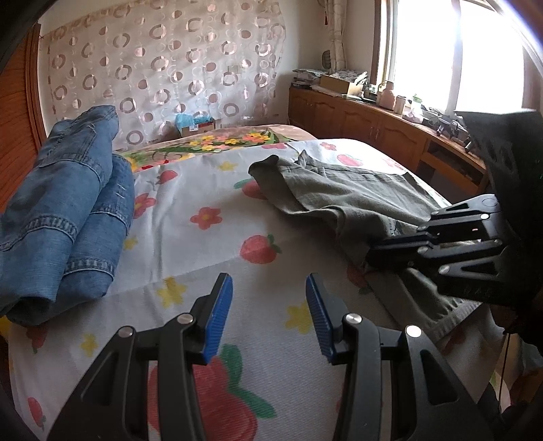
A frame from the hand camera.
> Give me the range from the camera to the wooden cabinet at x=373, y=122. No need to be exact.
The depth is 4 feet.
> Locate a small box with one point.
x=197, y=126
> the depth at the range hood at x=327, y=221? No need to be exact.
I don't see the range hood anywhere in the frame.
